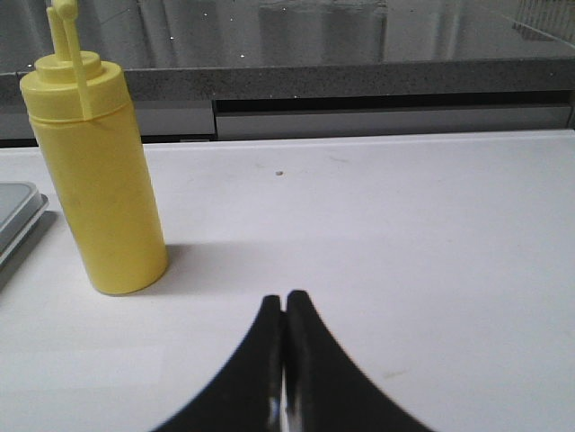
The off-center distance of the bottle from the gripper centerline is 12.7 centimetres left.
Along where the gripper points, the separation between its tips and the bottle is 17.5 centimetres.
